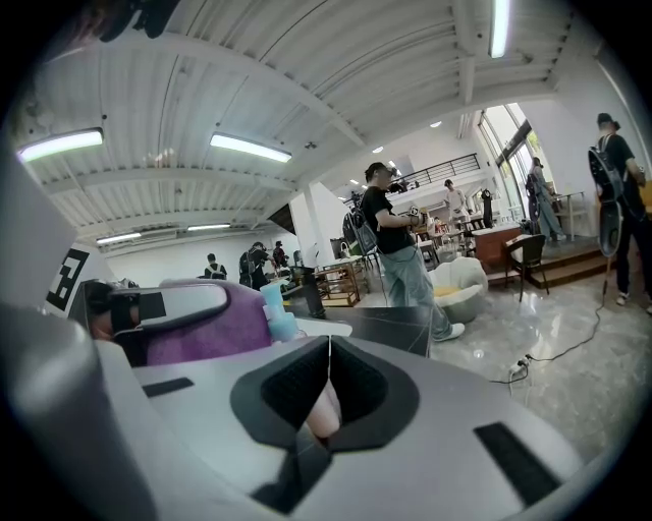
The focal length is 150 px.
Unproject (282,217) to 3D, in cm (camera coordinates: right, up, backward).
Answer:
(-156.0, 145.7, -487.2)

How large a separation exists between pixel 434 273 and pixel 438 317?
0.840 m

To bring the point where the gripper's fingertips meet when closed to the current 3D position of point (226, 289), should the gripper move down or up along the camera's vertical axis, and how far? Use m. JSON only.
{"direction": "up", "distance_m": 0.027}

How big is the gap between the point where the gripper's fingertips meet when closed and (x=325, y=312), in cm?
48.6

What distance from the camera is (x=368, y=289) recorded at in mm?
3009

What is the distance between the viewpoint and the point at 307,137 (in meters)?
2.130

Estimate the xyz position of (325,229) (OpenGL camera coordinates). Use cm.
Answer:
(-10.3, 75.1, -358.9)

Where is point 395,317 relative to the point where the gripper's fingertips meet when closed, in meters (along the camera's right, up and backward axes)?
(0.186, -0.102, -0.280)

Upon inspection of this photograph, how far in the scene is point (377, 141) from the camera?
7.340ft

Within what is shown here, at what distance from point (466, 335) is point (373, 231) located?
1262 mm

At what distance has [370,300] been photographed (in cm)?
257.2

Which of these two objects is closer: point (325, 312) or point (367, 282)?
point (325, 312)

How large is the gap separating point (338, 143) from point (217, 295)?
3.249m

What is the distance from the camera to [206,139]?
144.2cm

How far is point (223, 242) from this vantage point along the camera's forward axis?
13.764 ft

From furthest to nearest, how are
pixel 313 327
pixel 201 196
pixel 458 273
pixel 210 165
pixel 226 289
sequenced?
1. pixel 201 196
2. pixel 210 165
3. pixel 458 273
4. pixel 313 327
5. pixel 226 289

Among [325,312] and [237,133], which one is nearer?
[325,312]

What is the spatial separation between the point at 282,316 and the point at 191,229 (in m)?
4.791

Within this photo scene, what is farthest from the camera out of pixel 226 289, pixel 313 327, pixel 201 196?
pixel 201 196

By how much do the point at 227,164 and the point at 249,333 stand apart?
3.167 m

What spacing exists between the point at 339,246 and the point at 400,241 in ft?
8.979

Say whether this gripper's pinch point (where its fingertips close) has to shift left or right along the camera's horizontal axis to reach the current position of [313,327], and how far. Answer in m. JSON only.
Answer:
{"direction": "left", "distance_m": 0.048}

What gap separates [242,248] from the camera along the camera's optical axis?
457.5 cm

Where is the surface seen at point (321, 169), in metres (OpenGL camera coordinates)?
(-0.180, 1.957, -2.991)

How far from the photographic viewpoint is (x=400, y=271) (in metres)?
1.146

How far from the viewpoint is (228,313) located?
0.118 m
